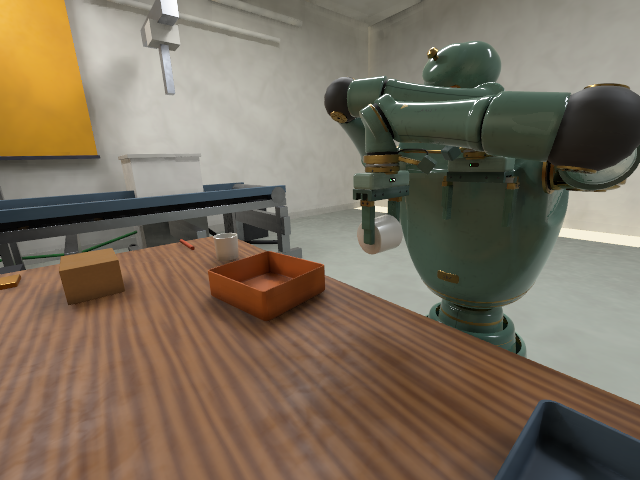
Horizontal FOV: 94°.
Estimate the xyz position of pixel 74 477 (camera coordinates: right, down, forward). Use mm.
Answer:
(-264, 256, 321)

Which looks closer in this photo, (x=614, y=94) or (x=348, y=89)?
(x=614, y=94)

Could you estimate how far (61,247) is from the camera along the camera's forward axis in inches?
147.74

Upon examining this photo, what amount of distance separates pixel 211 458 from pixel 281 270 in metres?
0.545

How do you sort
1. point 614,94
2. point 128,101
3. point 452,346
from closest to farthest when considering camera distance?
1. point 614,94
2. point 452,346
3. point 128,101

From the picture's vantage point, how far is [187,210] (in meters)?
2.678

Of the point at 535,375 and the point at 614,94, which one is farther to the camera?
the point at 535,375

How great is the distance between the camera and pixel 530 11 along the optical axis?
13.977ft

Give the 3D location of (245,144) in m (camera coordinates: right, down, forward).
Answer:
(-1.255, -1.609, 5.022)

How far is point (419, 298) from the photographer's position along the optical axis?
2369 millimetres

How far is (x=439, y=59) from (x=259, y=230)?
156.29 inches

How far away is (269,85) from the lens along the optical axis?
16.748 ft

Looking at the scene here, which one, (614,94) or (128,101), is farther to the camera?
(128,101)

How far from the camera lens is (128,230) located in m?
4.176

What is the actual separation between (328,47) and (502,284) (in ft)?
20.619

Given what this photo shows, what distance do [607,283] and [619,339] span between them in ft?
3.353

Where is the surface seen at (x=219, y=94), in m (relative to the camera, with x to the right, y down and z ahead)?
(-1.557, -2.254, 4.619)

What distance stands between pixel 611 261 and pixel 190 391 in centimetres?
406.2

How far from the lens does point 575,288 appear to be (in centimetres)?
244.6

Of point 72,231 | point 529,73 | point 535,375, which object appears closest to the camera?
point 535,375

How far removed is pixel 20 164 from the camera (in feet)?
11.144

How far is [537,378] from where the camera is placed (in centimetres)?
43.9

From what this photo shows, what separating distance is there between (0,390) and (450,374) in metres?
0.685
